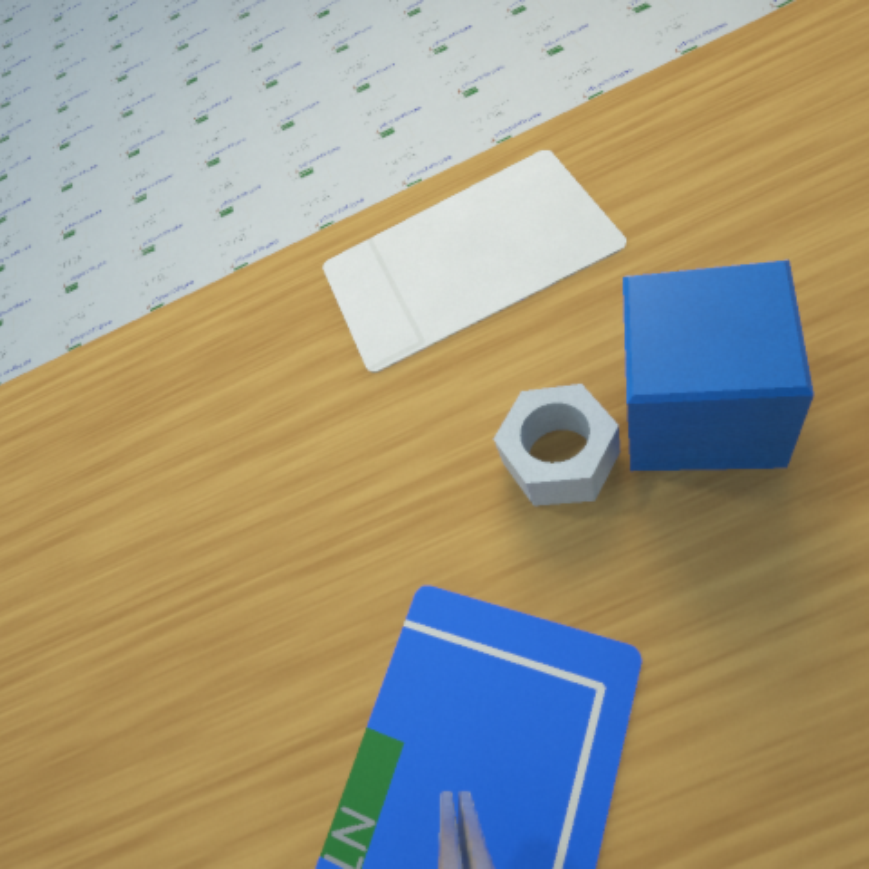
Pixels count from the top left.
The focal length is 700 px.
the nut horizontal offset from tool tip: 2.9 cm right.
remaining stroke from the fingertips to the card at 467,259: 9.3 cm.
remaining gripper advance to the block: 1.1 cm.
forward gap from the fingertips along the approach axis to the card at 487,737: 1.9 cm.
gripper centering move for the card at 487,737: 0.8 cm right, 0.5 cm up.
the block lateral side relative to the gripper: Right.
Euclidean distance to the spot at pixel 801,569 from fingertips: 8.8 cm.
